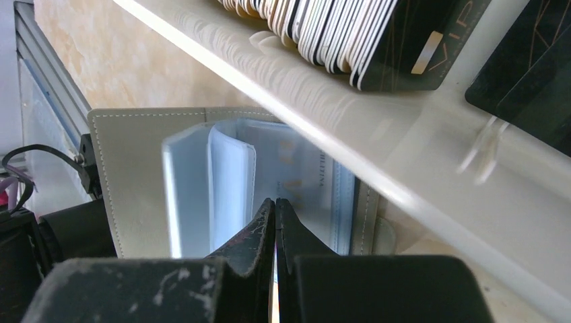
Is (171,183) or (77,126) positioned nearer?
(171,183)

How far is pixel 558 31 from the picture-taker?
0.251 ft

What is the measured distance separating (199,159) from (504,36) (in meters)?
0.120

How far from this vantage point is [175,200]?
13.1 centimetres

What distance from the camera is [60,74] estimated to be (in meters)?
0.326

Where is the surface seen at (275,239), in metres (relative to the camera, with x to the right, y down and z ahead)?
(-0.003, 0.024, 0.091)

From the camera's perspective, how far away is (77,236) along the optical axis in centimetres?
24.0

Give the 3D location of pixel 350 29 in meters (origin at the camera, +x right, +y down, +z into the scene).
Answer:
(0.013, -0.027, 0.058)

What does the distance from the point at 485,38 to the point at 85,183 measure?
1.174ft

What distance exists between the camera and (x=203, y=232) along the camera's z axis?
143 mm

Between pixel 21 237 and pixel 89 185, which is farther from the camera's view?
pixel 89 185

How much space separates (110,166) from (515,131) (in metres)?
0.179

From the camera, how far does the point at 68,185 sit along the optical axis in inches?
15.57

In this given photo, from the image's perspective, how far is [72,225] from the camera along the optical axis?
0.242 m

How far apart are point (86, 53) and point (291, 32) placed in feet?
0.948

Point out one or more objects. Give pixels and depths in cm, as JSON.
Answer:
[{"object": "pale printed credit card", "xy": [303, 176], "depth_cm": 13.3}, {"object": "card holder", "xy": [135, 182], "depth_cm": 15.7}, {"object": "black card", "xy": [532, 75], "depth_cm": 8.2}]

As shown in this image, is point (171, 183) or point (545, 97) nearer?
point (545, 97)

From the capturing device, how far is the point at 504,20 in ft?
0.275
